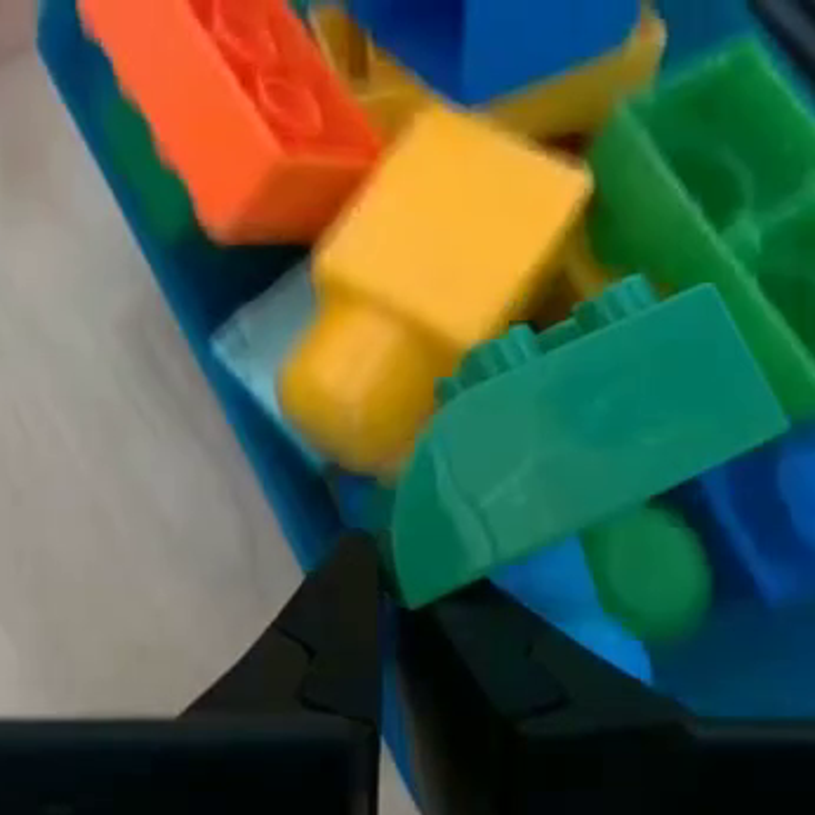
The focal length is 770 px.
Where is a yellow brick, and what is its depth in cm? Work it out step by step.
Position in the image: (434, 257)
Endpoints: (306, 436), (523, 142)
Apparent size = √((523 - 306)² + (436 - 142)²) = 365 px
Actual size ≈ 5.9 cm
Distance = focal length × actual size / apparent size = 770 × 5.9 / 365 = 12.4 cm
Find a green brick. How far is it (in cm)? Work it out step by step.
Position in the image: (566, 434)
Endpoints: (393, 502), (741, 340)
Apparent size = √((741 - 393)² + (502 - 340)²) = 384 px
Actual size ≈ 4.2 cm
Distance = focal length × actual size / apparent size = 770 × 4.2 / 384 = 8.4 cm
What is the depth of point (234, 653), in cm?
18.0
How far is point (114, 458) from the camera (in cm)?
19.2
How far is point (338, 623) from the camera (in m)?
0.074
